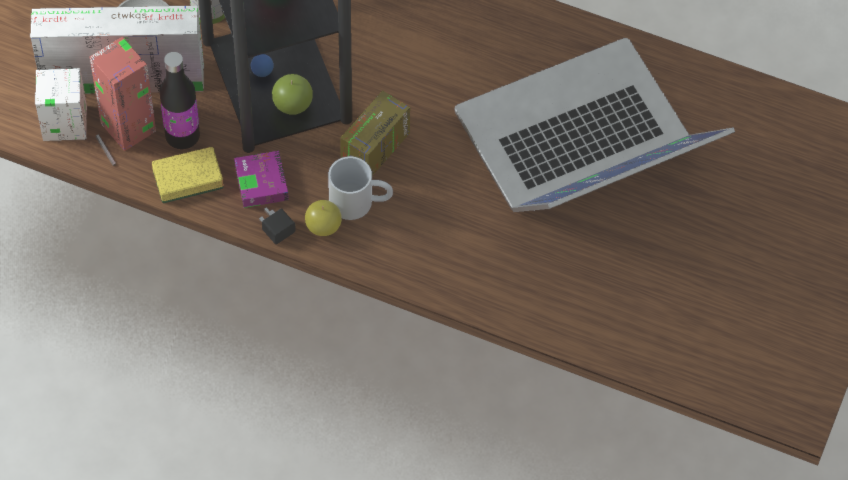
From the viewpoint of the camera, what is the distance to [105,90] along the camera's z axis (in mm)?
4316

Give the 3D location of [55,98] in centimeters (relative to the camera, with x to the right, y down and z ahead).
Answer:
(-62.0, -23.8, 434.6)

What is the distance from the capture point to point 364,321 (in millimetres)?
4981

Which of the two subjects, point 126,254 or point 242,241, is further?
point 126,254

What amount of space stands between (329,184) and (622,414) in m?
0.888

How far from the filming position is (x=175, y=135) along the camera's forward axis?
4400 millimetres

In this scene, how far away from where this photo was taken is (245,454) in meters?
4.835

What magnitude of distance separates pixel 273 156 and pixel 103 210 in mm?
796

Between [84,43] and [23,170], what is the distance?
83.7 centimetres

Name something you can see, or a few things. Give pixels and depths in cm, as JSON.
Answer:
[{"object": "box", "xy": [261, 179], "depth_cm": 437.6}, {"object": "ball", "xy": [262, 65], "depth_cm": 447.6}]

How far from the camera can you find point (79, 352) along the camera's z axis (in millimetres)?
4937

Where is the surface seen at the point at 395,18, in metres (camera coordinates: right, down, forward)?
(-0.051, -0.393, 4.581)

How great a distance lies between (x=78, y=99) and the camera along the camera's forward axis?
434.5 cm

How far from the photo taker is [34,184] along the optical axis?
5123 millimetres

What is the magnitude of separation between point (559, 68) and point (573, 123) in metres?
0.116

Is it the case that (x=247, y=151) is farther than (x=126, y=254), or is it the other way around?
(x=126, y=254)

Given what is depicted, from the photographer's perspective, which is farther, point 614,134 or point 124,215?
point 124,215

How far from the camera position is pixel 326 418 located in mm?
4876
